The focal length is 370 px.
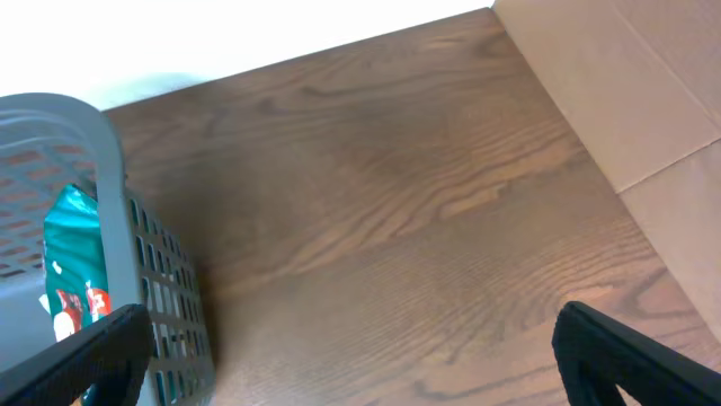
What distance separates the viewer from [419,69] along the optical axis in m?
0.635

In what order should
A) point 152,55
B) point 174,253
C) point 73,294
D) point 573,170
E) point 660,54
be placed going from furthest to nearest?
point 573,170
point 152,55
point 660,54
point 174,253
point 73,294

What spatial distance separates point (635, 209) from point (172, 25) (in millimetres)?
718

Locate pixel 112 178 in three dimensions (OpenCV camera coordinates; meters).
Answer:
(-0.162, -0.015, 0.240)

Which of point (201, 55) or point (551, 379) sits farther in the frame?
point (201, 55)

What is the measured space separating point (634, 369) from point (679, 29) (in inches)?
20.60

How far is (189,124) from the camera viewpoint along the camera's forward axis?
0.577 metres

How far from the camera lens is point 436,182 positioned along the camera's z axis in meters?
0.558

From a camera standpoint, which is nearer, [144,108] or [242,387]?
[242,387]

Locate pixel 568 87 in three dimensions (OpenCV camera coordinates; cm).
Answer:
(34.2, -18.5, 58.8)

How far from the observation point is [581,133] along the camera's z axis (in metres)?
0.591

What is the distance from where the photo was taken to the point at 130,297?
0.214 metres

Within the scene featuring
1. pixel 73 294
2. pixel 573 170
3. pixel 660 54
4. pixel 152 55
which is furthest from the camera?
pixel 573 170

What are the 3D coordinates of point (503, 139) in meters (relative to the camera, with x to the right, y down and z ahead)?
(0.236, -0.101, 0.591)

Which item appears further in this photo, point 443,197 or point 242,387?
point 443,197

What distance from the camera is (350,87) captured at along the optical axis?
0.615 m

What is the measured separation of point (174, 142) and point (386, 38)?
0.404 metres

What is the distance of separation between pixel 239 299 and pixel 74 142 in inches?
11.10

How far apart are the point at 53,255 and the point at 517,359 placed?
50.8 cm

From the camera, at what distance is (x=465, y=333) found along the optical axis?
48.1cm

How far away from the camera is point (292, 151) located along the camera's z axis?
1.859 ft

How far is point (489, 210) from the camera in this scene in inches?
21.49

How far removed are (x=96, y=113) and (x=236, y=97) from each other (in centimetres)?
35.8
